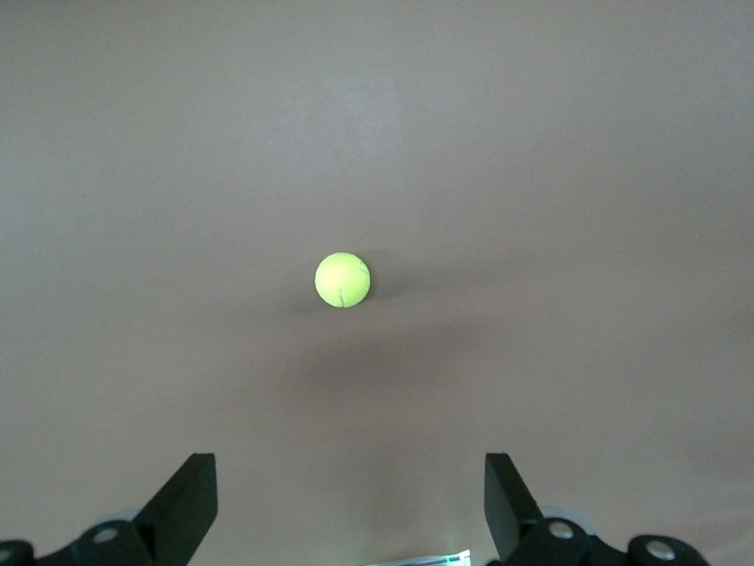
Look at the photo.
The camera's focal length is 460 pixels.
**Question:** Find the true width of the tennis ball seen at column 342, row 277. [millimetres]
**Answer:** Around 64 mm across.

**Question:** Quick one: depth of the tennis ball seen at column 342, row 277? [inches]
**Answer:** I'd say 20.8 in.

